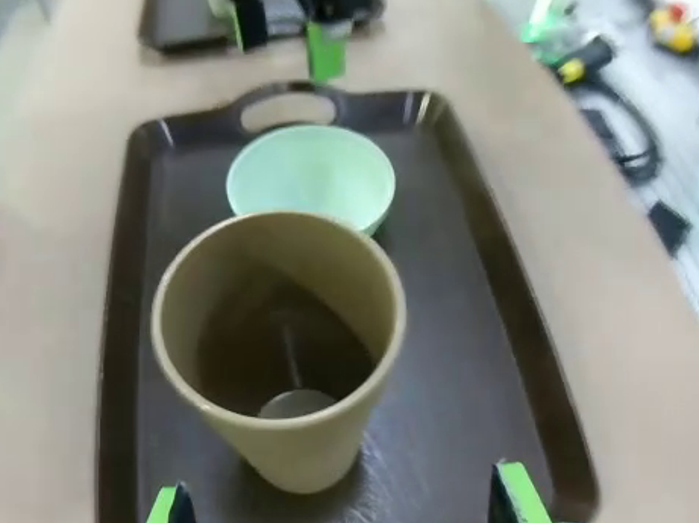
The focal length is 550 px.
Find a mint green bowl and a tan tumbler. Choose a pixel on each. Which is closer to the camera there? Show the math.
Mint green bowl: at (316, 170), depth ~ 40.7 cm
Tan tumbler: at (279, 316), depth ~ 27.7 cm
Comparison: 27.7 < 40.7
Closer to the camera: tan tumbler
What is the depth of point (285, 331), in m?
0.292
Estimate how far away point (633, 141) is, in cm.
69.0
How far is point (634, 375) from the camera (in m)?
0.346
